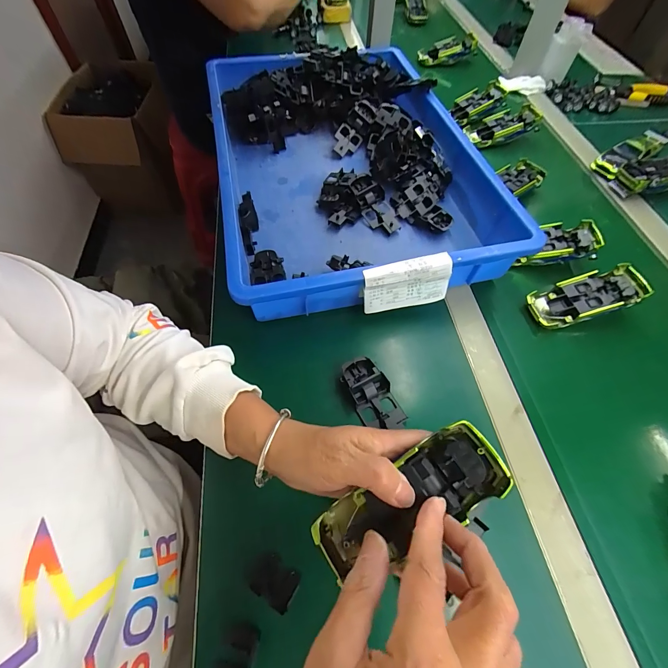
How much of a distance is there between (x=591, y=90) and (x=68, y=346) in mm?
1055

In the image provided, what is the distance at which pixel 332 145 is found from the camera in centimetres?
58.3

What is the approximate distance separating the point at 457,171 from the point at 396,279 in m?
0.275

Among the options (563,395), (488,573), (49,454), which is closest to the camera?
(488,573)

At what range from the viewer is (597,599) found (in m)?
0.277

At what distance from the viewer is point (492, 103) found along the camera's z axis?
658mm

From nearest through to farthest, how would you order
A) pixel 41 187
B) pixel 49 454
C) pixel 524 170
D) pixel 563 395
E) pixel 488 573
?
pixel 488 573, pixel 49 454, pixel 563 395, pixel 524 170, pixel 41 187

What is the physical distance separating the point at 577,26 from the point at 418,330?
2.526 feet

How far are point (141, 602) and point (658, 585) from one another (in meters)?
0.441

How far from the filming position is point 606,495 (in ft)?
1.143

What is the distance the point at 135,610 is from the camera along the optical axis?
0.239 m

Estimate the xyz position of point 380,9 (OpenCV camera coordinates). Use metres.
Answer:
(0.086, -0.604, 0.615)

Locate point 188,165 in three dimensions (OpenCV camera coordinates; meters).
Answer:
(-0.465, -0.538, 1.052)

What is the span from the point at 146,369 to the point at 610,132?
3.220 feet

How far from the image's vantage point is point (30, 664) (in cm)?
15.5

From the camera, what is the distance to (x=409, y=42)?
39.69 inches

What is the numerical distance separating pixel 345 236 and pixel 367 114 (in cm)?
25.9

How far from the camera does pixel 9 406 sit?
175 millimetres

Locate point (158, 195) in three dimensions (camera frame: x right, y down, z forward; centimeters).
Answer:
(-73.5, -58.1, 138.4)

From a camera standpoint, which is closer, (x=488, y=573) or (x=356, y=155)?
(x=488, y=573)

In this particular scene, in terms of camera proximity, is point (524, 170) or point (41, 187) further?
point (41, 187)

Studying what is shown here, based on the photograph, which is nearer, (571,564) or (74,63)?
(571,564)

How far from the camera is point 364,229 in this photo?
48.9cm
